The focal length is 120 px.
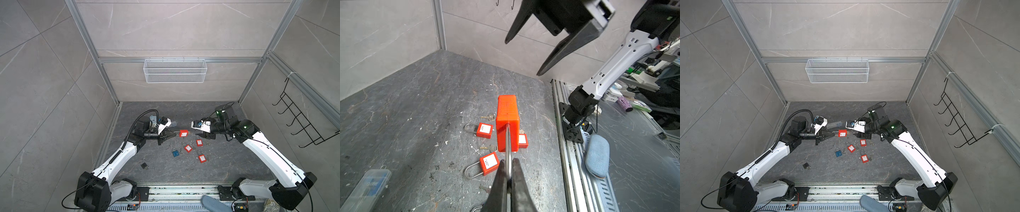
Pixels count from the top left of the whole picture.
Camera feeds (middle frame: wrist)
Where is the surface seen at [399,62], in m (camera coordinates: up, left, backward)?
(0.155, 0.490, -0.526)

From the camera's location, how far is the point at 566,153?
0.403 metres

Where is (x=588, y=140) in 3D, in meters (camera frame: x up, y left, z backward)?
(-0.145, -0.306, -0.461)

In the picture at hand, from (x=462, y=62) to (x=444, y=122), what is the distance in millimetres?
390

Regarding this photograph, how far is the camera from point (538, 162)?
361mm

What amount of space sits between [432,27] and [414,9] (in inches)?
4.81

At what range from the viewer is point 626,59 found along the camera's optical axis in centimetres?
33.6

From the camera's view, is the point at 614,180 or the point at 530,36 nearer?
the point at 614,180

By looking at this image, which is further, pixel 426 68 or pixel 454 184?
pixel 426 68

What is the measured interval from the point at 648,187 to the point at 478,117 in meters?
0.587

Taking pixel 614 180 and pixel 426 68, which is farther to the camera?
pixel 426 68

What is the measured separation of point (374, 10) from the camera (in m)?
0.405

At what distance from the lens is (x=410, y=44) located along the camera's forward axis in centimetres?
55.9

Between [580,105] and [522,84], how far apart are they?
30.7cm

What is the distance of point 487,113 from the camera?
450 millimetres

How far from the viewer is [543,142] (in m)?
0.413

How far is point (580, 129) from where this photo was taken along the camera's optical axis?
0.494 meters

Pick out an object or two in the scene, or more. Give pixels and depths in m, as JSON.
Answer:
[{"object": "padlock", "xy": [506, 113], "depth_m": 0.107}]
